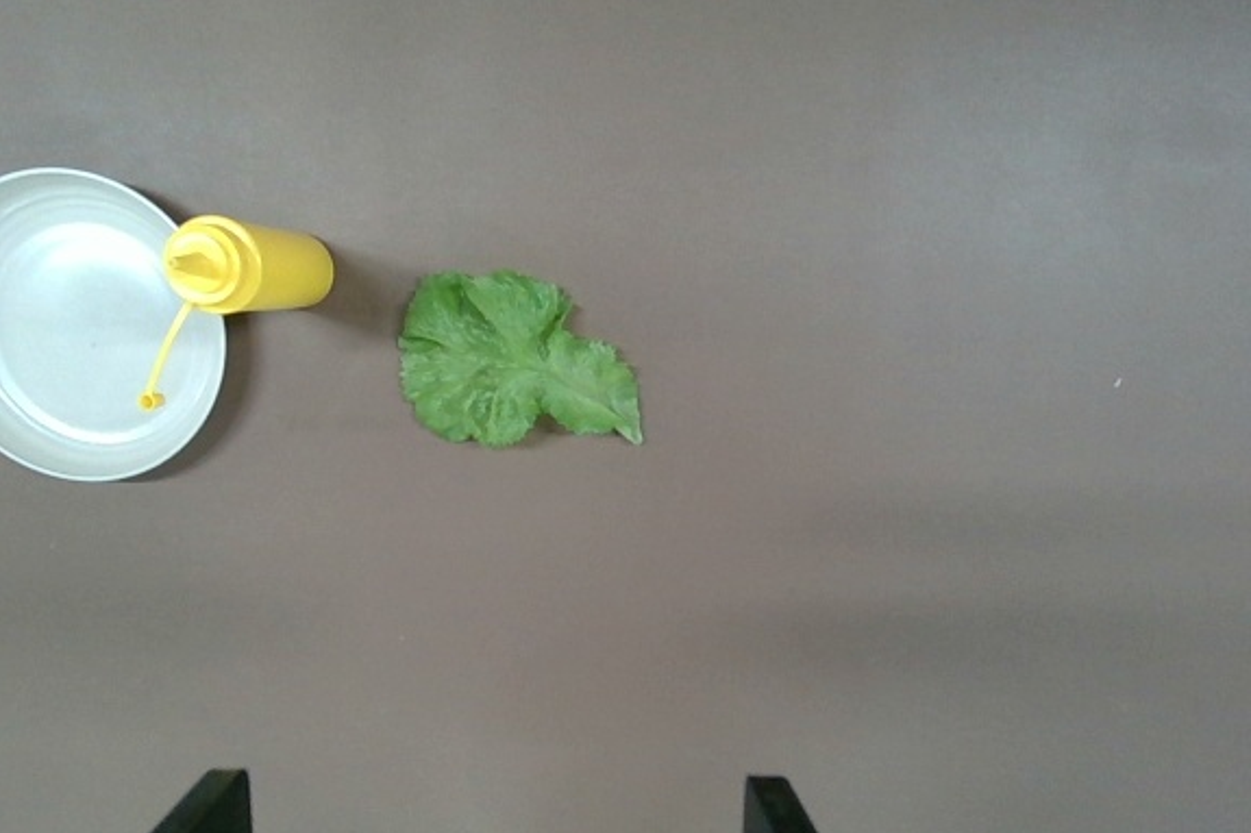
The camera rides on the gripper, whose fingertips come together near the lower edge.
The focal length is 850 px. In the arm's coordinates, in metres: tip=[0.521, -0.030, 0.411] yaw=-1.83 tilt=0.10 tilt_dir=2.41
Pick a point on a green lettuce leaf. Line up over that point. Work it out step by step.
Green lettuce leaf: at (494, 364)
Spot straight below the gripper: (563, 454)
Error right in the picture ≈ -0.043 m
Error up in the picture ≈ 0.062 m
Picture right, in the arm's axes = (cos(yaw), sin(yaw)) = (cos(-1.83), sin(-1.83)) = (-0.256, -0.967)
Picture up, in the arm's axes = (-sin(yaw), cos(yaw)) = (0.967, -0.256)
Move = error right × picture right + error up × picture up = -0.043 × (-0.256, -0.967) + 0.062 × (0.967, -0.256) = (0.071, 0.026) m
Goal = tip + move = (0.521, -0.030) + (0.071, 0.026) = (0.592, -0.004) m
Distance to move = √(0.071² + 0.026²) = 0.076 m
Lined up to begin with (within 0.02 m)? 0.076 ≥ 0.02, so no
